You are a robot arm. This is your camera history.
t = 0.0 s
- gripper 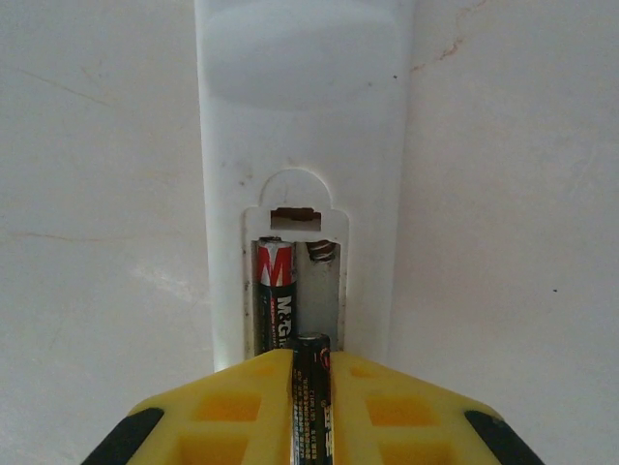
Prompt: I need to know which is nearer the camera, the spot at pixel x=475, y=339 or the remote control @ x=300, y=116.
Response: the remote control @ x=300, y=116

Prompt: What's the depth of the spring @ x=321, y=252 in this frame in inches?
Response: 3.6 inches

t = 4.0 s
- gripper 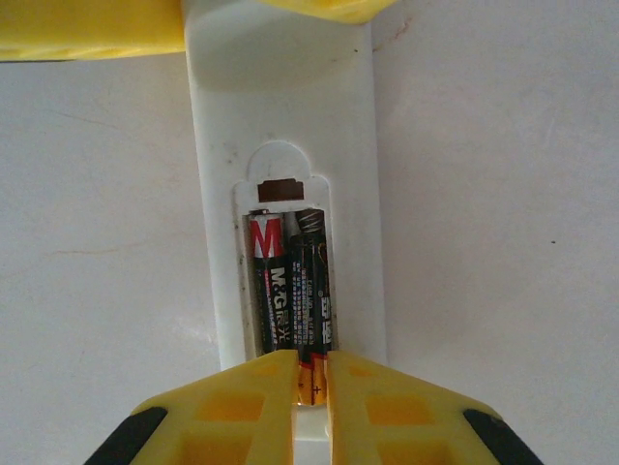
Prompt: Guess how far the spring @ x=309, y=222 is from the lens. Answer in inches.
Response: 3.8 inches

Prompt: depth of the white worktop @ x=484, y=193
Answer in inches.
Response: 4.1 inches

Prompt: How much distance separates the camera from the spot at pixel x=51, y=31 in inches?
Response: 2.9 inches

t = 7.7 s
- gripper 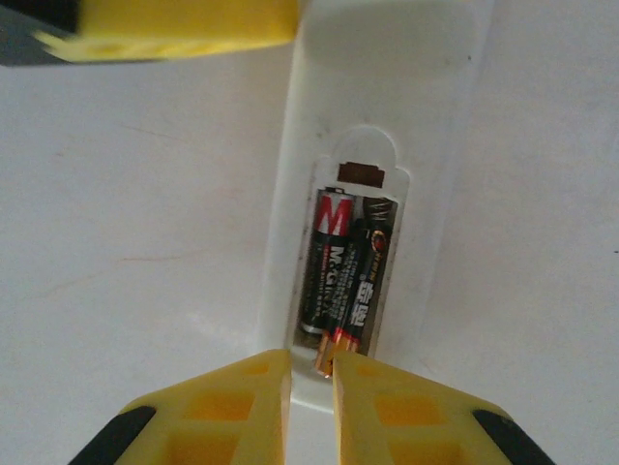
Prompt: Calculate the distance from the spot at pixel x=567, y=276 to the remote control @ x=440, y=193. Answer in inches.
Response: 1.9 inches

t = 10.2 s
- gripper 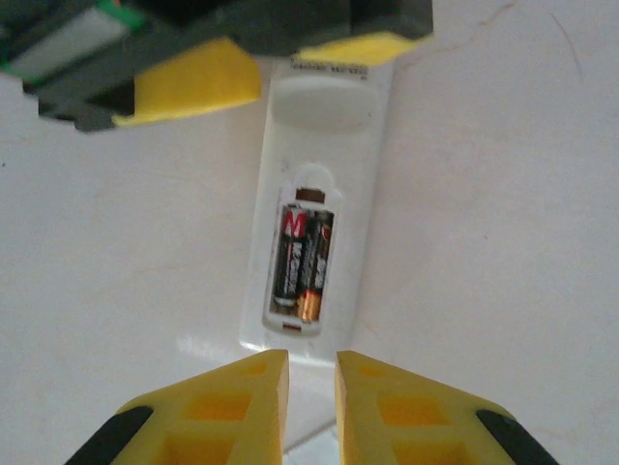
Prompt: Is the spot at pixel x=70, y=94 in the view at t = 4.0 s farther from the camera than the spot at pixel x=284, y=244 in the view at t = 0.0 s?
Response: yes

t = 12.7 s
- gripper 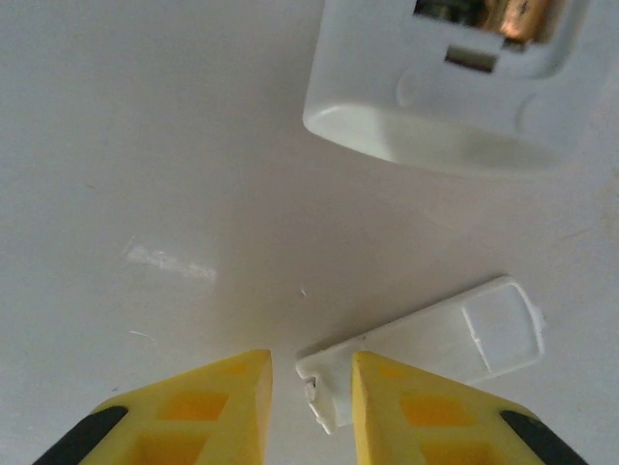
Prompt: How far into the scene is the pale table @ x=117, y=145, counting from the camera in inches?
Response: 3.3 inches

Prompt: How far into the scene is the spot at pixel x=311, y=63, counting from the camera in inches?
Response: 3.1 inches

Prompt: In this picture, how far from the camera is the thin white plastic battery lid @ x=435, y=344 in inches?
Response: 3.9 inches

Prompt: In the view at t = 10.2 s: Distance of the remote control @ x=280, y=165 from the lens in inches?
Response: 6.0 inches

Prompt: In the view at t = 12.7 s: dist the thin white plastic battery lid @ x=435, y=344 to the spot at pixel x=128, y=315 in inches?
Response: 3.2 inches

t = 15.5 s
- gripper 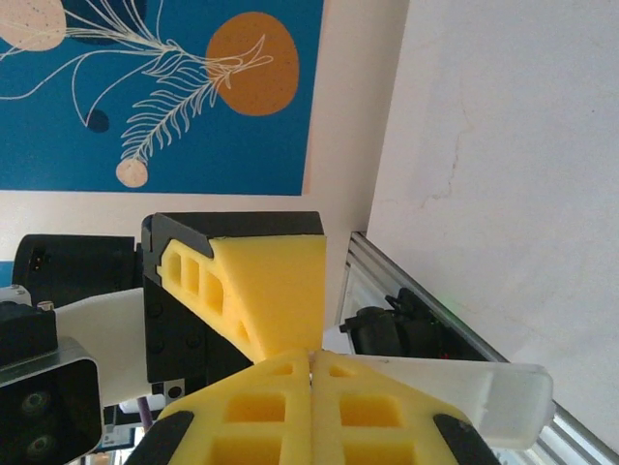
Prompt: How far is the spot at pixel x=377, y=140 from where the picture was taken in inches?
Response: 30.0 inches

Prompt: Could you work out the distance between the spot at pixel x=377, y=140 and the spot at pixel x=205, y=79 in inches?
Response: 13.6 inches

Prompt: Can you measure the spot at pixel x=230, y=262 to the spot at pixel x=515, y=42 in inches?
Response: 18.8 inches

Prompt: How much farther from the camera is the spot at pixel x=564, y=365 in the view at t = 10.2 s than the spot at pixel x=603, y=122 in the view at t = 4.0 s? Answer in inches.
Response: 2.4 inches

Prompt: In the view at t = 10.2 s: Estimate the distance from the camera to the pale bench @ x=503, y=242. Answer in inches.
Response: 6.3 inches

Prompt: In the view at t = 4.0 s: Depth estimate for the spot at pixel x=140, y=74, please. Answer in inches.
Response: 4.6 inches

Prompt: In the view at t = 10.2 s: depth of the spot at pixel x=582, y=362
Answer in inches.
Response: 6.2 inches

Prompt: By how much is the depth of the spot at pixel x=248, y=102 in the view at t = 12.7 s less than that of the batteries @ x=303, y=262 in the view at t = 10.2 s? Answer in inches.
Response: 3.0 inches

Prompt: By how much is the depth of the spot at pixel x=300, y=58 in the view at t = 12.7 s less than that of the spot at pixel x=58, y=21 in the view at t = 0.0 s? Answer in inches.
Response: 0.9 inches

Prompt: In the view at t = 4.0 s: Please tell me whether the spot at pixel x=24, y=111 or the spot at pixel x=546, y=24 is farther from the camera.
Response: the spot at pixel x=24, y=111

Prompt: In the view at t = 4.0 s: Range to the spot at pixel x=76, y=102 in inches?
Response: 4.9 inches

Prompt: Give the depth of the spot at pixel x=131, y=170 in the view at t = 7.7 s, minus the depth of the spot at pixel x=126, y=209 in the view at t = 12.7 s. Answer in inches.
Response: 1.8 inches

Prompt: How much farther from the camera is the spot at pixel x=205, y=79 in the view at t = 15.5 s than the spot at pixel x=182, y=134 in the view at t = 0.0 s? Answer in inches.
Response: 20.2 inches

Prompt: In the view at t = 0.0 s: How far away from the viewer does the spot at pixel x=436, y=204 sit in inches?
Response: 4.1 inches

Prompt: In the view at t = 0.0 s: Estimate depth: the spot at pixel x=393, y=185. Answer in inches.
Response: 3.6 inches

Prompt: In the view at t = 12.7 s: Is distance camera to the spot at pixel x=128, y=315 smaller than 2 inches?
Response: no

